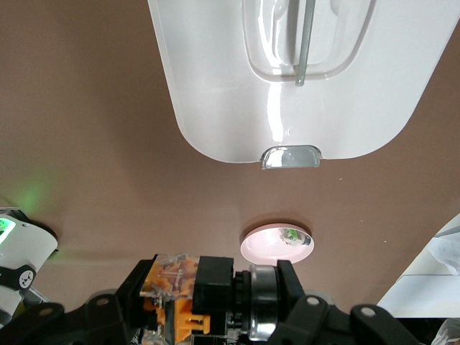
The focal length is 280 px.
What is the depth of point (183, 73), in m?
0.24
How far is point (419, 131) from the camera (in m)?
0.46
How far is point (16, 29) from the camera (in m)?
0.35
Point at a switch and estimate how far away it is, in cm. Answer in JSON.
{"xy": [205, 295], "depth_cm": 12.1}
